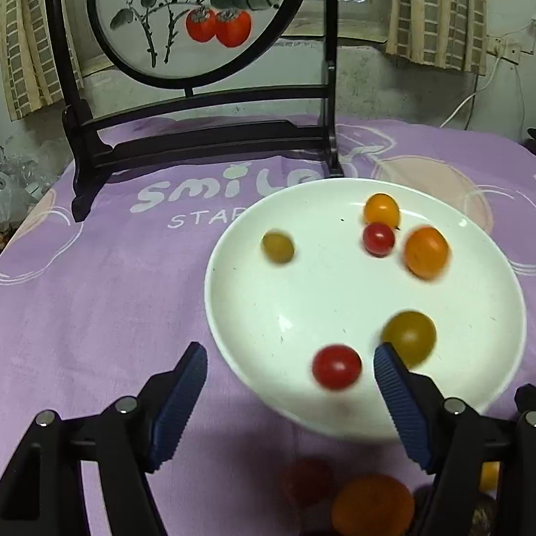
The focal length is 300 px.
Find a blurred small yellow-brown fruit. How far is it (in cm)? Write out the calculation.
Position in the image: (277, 247)
Edges: (261, 248), (294, 248)
Apparent size = 294 - 261 = 33 px
Actual size: about 2.7 cm
Depth = focal length * actual size / apparent size = 300 * 2.7 / 33 = 24.5 cm
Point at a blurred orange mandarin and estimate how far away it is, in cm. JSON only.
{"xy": [426, 252], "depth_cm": 22.4}
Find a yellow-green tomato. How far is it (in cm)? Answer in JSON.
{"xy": [409, 338], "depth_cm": 16.9}
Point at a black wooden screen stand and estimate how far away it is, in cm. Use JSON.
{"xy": [202, 138], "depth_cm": 35.4}
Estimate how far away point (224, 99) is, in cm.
31.4
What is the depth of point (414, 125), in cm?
45.1
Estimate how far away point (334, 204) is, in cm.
30.0
